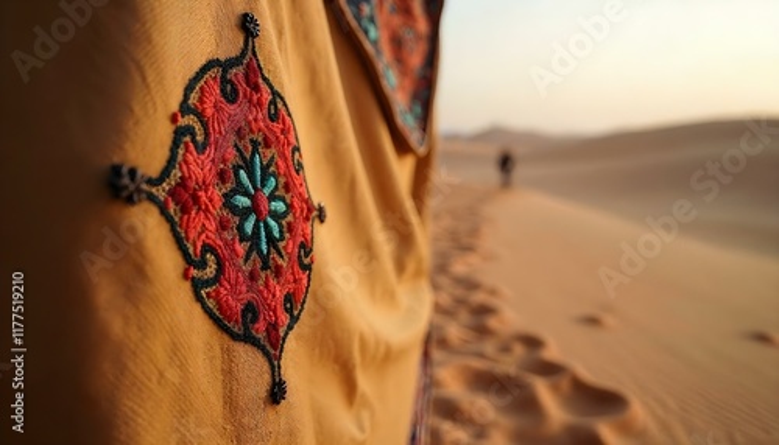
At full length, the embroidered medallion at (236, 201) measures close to 0.200 meters.
